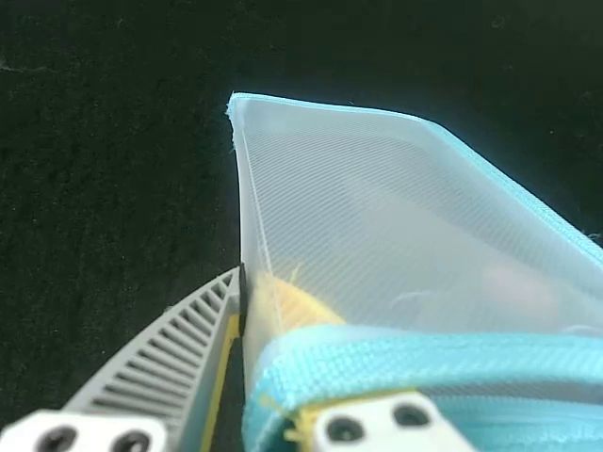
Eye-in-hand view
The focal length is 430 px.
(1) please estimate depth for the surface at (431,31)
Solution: about 34.7 cm
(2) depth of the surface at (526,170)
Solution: about 29.2 cm
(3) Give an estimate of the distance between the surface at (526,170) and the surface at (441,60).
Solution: about 10.8 cm
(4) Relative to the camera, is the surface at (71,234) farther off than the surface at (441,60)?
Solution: no
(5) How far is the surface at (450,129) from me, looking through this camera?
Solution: about 30.1 cm
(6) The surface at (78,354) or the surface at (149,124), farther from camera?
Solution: the surface at (149,124)
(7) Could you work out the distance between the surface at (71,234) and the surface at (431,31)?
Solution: about 30.4 cm
